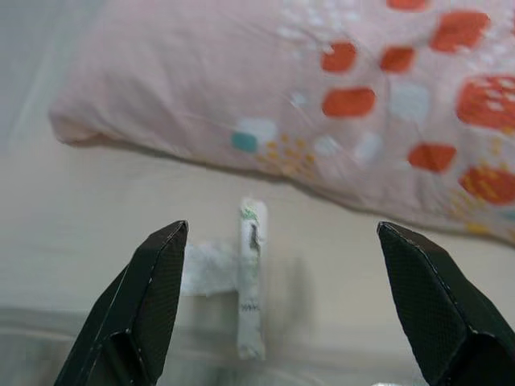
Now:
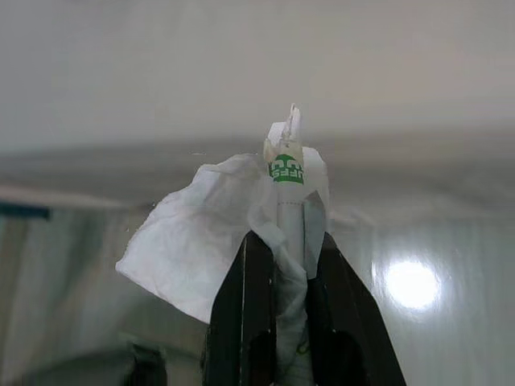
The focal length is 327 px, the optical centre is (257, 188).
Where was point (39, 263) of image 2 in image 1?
out of view
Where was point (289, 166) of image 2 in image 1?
moved
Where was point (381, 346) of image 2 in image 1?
on the gripper
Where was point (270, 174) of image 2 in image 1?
moved
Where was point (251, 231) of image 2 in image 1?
on the gripper
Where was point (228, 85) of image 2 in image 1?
[188, 283]
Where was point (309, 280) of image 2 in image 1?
on the gripper
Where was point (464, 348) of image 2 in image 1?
out of view
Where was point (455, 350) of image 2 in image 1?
out of view
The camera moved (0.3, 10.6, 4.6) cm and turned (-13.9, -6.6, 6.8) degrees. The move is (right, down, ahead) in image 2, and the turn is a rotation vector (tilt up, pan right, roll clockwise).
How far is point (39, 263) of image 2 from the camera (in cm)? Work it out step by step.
Match in image 1: out of view, so can't triangulate
Depth by eye ≈ 87.2 cm
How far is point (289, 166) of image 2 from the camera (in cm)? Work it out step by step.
Match in image 1: it moved, so can't triangulate
Depth by eye ≈ 10.7 cm
